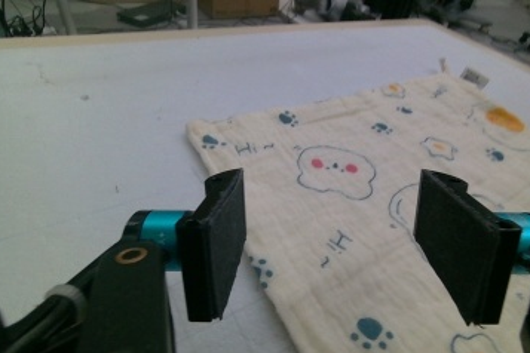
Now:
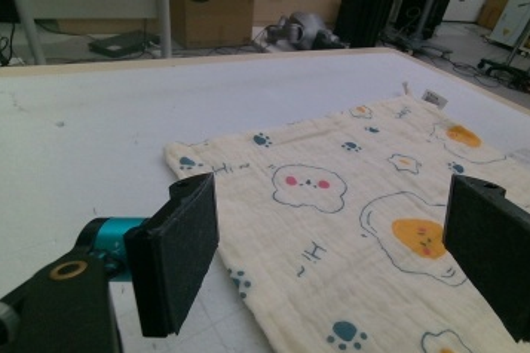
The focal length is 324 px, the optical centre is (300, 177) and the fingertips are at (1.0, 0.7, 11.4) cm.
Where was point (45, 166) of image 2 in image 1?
[69, 141]
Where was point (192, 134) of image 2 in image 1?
[215, 110]
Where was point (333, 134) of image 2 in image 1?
[363, 114]
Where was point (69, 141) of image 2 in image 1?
[93, 116]
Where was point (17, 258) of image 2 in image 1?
[42, 235]
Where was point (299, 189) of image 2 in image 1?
[325, 172]
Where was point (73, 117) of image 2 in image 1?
[97, 91]
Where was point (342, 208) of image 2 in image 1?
[370, 195]
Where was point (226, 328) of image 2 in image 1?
[246, 318]
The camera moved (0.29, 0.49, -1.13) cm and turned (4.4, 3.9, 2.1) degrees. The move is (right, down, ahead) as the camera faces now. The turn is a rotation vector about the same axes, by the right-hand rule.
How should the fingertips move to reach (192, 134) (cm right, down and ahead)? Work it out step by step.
Match in image 1: (215, 110)
Lens distortion: small
With the camera's turn undone = (215, 110) rotated by (-4.4, -3.9, -2.1) degrees = (190, 138)
Disparity in y = 138 - 134 = 4 px, too small to triangulate
Depth ≈ 25.7 cm
Right of the camera = (x - centre x) × depth / focal length = (192 - 300) × 25.7 / 324 = -8.6 cm
Down from the camera = (y - centre y) × depth / focal length = (134 - 177) × 25.7 / 324 = -3.4 cm
From the fingertips = (right, down, depth) - fingertips = (-8.6, -3.4, 25.7) - (1.0, 0.7, 11.4) = (-9.6, -4.1, 14.3) cm
Between the fingers? no
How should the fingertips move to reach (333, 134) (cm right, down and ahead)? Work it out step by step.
Match in image 1: (363, 114)
Lens distortion: small
With the camera's turn undone = (363, 114) rotated by (-4.4, -3.9, -2.1) degrees = (338, 138)
Disparity in x = 338 - 333 = 5 px, too small to triangulate
Depth ≈ 29.9 cm
Right of the camera = (x - centre x) × depth / focal length = (333 - 300) × 29.9 / 324 = 3.0 cm
Down from the camera = (y - centre y) × depth / focal length = (134 - 177) × 29.9 / 324 = -4.0 cm
From the fingertips = (right, down, depth) - fingertips = (3.0, -4.0, 29.9) - (1.0, 0.7, 11.4) = (2.0, -4.7, 18.5) cm
Between the fingers? no
